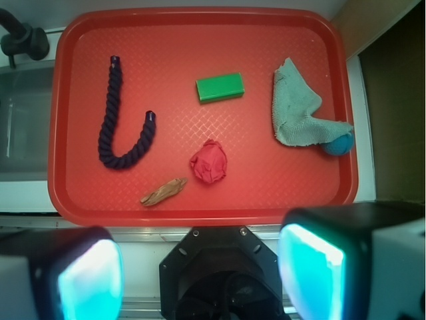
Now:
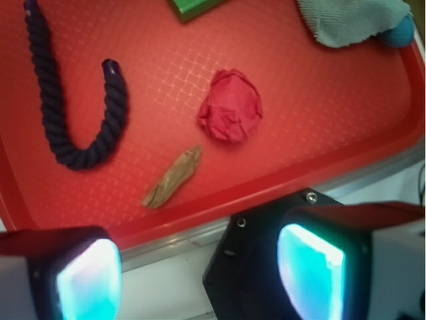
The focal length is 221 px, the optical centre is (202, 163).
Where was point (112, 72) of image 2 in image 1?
[150, 119]
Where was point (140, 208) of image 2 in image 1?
[137, 204]
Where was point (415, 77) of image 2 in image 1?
[342, 177]
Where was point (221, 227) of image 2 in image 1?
[182, 233]
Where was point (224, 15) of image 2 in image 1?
[226, 107]
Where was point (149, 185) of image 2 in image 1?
[147, 192]
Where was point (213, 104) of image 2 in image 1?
[199, 156]
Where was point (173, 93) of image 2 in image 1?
[181, 142]
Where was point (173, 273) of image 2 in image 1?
[141, 256]
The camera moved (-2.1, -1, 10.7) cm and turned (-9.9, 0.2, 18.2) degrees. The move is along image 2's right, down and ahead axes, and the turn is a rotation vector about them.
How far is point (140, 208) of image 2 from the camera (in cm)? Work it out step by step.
Match in image 1: (137, 204)
Lens distortion: small
Without the rotation = (137, 204) rotated by (9.9, -0.2, -18.2) degrees = (148, 184)
Disparity in y = 184 - 208 = -24 px
Pixels from centre = 184 - 163 = 21 px
Depth = (focal length × move down - pixels from centre × move ahead) / disparity = (221 × (-1) - 21 × 10.7) / (-24) = (-221 - 224.7) / (-24) = -445.7 / (-24) = 18.6 cm
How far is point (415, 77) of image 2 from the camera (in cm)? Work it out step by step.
Match in image 1: (342, 177)
Lens distortion: too large to triangulate
Depth ≈ 18.4 cm
